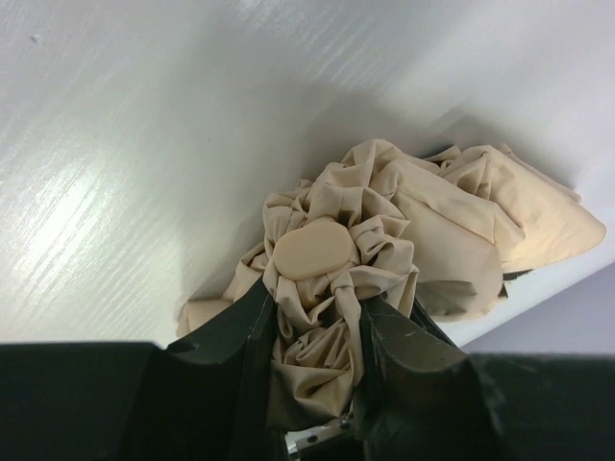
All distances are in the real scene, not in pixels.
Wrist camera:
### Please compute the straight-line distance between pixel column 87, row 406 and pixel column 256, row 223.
Around 0.140 m.

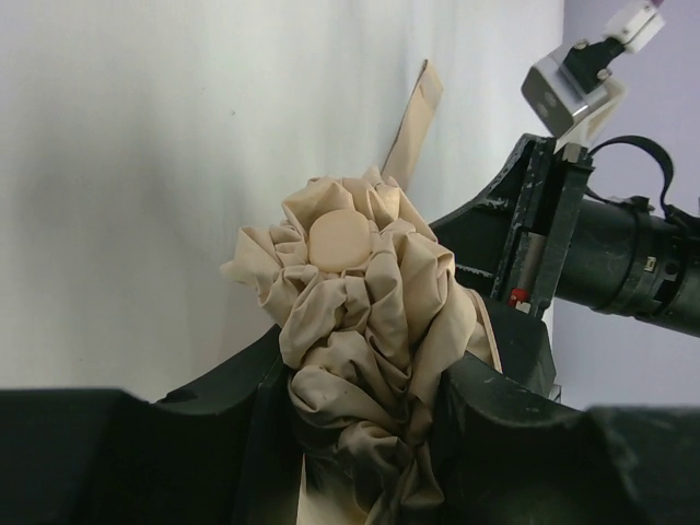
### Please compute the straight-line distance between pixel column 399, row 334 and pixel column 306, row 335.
Around 0.020 m.

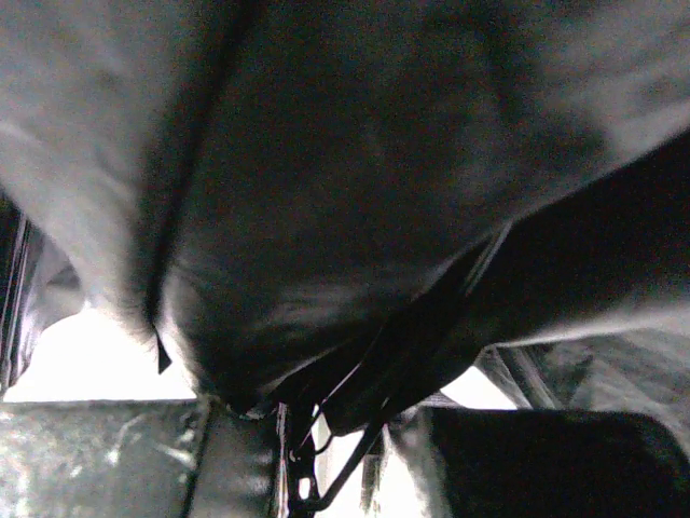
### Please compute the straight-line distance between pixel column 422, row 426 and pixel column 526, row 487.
Around 0.008 m.

